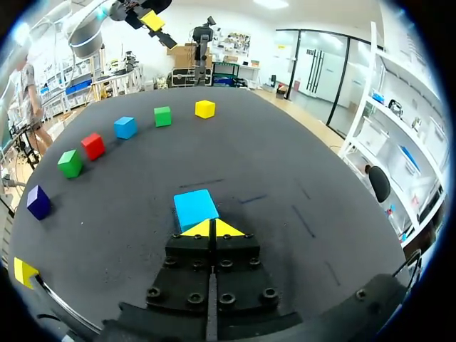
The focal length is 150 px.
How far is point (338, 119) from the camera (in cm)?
242.5
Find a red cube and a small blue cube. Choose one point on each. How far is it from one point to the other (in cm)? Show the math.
Red cube: pixel (94, 145), depth ≈ 17.3 cm
Small blue cube: pixel (195, 206), depth ≈ 11.4 cm
Difference in the image plane ≈ 18.6 cm
Depth difference = 17.3 - 11.4 = 5.9 cm
Straight-line distance = √(difference in the image plane² + depth difference²) = √(18.6² + 5.9²) = 19.5 cm
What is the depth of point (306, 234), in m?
0.13
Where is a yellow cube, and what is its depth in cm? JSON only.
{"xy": [204, 108], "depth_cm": 29.4}
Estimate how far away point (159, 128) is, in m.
0.26
